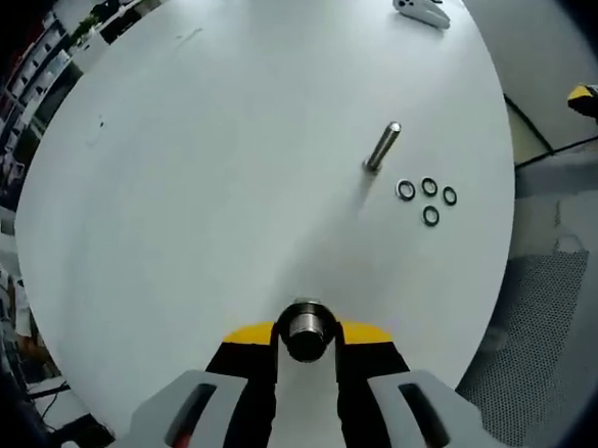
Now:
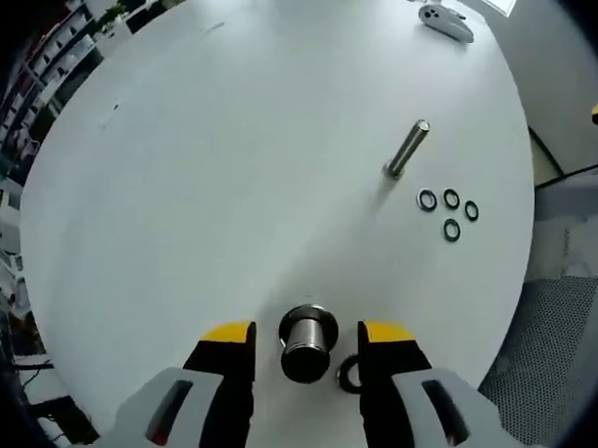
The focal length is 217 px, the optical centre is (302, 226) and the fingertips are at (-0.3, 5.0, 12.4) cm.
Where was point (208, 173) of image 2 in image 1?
[198, 182]
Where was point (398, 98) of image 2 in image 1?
[374, 93]
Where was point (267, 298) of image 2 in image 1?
[264, 296]
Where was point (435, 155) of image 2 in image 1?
[413, 146]
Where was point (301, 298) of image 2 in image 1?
[295, 293]
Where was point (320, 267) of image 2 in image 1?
[310, 262]
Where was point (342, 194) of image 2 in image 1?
[326, 192]
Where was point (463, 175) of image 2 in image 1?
[441, 162]
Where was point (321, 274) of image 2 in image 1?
[312, 269]
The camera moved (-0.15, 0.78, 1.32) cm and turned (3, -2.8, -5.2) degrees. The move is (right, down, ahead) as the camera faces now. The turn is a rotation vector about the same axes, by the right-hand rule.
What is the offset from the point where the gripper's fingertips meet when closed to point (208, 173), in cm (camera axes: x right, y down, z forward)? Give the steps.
In image 1: (198, 182)
Lens distortion: small
Without the rotation = (198, 182) rotated by (-3, 2.8, 5.2) degrees = (215, 186)
Shift in y = 186 − 173 = 13 px
Pixels from centre = 186 − 226 = -40 px
Depth = (focal length × move down − pixels from centre × move ahead) / shift = (217 × 0.78 − (-40) × 1.32) / 13 = (169.26 − (-52.8)) / 13 = 222.06 / 13 = 17.1 cm
Right of the camera ≈ -8.2 cm
Down from the camera ≈ -4.6 cm
Offset = (right, down, depth) − fingertips = (-8.2, -4.6, 17.1) − (-0.3, 5.0, 12.4) = (-7.9, -9.6, 4.7) cm
Is that point where the fingertips would close? no
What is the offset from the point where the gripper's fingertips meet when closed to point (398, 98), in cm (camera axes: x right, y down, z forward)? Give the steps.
In image 1: (374, 93)
Lens distortion: too large to triangulate
Depth ≈ 18.4 cm
Right of the camera ≈ 10.1 cm
Down from the camera ≈ -13.6 cm
Offset = (right, down, depth) − fingertips = (10.1, -13.6, 18.4) − (-0.3, 5.0, 12.4) = (10.4, -18.6, 6.0) cm
Is that point where the fingertips would close? no
